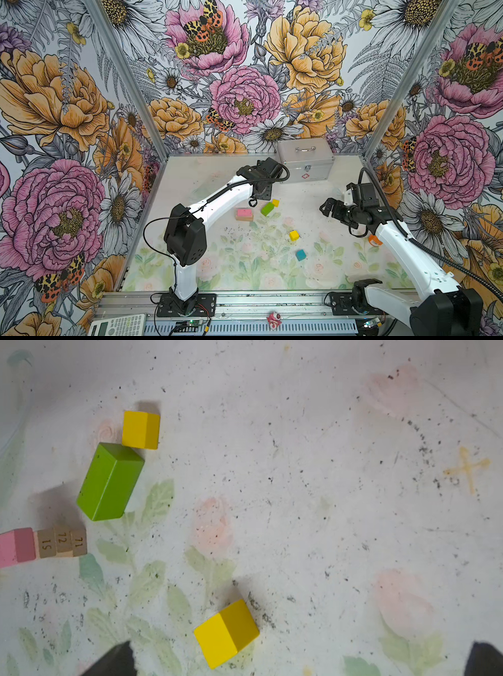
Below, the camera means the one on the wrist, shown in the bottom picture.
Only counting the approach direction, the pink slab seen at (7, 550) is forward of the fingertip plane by 186 mm.
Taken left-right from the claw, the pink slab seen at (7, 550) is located 264 mm left.
